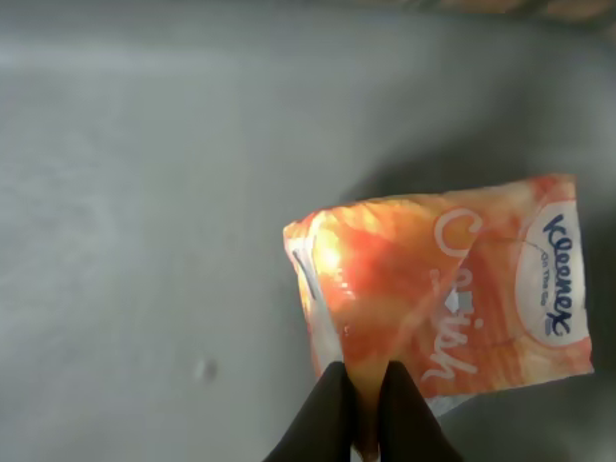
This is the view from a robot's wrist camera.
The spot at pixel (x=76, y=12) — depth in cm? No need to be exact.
13
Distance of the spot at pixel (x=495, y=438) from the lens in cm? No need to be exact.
18
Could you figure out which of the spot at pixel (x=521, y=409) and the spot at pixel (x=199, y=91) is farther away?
spot at pixel (x=521, y=409)
